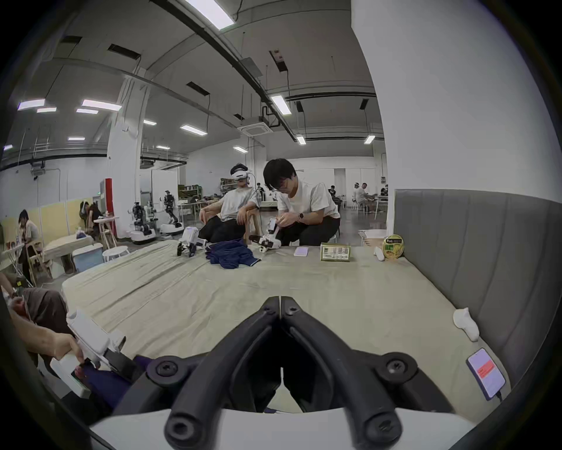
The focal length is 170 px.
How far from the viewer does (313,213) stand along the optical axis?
1167 mm

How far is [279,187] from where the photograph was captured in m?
1.106

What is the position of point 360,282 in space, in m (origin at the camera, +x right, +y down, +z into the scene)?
(0.316, 0.227, 0.590)

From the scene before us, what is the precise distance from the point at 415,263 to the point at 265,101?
5090 millimetres

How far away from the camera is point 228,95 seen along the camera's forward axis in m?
5.343

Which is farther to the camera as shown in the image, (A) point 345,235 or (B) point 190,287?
(A) point 345,235

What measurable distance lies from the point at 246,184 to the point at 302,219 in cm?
101.3

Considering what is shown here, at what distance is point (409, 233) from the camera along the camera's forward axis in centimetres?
69.9

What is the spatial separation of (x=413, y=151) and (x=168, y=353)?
1423 millimetres

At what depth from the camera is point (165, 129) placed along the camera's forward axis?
6.527 meters

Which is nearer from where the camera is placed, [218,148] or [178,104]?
[178,104]

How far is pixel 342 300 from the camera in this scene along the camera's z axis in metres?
0.497

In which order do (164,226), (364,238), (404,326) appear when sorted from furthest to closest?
(164,226), (364,238), (404,326)

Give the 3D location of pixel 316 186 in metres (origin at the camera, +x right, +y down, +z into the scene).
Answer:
(0.253, -0.275, 1.141)

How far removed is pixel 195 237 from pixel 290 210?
0.720 metres

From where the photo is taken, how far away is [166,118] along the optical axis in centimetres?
559.0

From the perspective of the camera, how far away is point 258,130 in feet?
17.918

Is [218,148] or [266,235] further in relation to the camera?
[218,148]

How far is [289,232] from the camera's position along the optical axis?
1.240 meters

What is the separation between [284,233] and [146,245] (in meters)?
3.326

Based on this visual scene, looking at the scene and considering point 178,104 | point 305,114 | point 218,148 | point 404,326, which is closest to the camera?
point 404,326

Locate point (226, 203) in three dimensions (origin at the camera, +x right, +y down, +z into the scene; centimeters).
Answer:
(-60.2, -23.8, 176.4)

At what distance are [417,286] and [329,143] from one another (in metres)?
9.014
